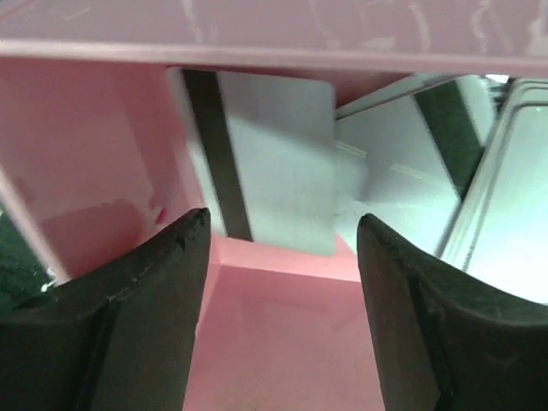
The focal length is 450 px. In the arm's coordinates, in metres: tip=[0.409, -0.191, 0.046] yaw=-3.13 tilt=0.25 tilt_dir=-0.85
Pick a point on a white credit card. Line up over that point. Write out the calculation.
White credit card: pixel (258, 117)
Going straight down, the gripper lands at: (289, 187)
Error right in the picture ≈ -0.011 m
Error up in the picture ≈ 0.030 m
Picture right, in the arm's axes = (cos(yaw), sin(yaw)) = (cos(-3.13), sin(-3.13)) = (-1.000, -0.012)
Picture up, in the arm's axes = (-sin(yaw), cos(yaw)) = (0.012, -1.000)
Move = error right * picture right + error up * picture up = -0.011 * (-1.000, -0.012) + 0.030 * (0.012, -1.000) = (0.011, -0.030) m
Goal = tip + move = (0.409, -0.191) + (0.011, -0.030) = (0.420, -0.221) m
Distance to move = sqrt(0.011^2 + (-0.030)^2) = 0.032 m
Lined up to begin with (within 0.02 m)? 0.032 >= 0.02, so no
